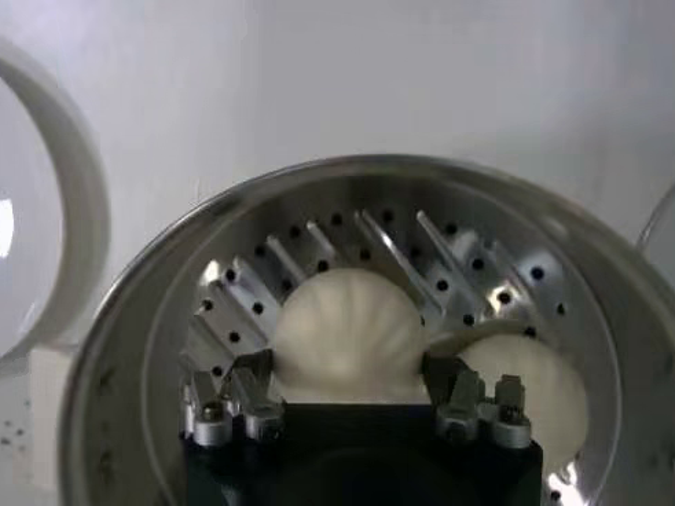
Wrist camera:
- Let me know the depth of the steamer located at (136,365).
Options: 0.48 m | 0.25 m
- 0.25 m
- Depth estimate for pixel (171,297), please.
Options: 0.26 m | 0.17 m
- 0.26 m
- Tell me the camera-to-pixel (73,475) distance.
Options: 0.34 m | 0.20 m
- 0.20 m
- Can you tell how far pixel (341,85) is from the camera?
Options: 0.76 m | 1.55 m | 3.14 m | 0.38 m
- 0.38 m
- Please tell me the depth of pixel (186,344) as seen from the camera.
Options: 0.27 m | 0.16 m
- 0.27 m
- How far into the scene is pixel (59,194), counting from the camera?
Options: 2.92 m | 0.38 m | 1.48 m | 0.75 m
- 0.38 m
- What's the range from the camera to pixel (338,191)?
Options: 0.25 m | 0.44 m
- 0.25 m
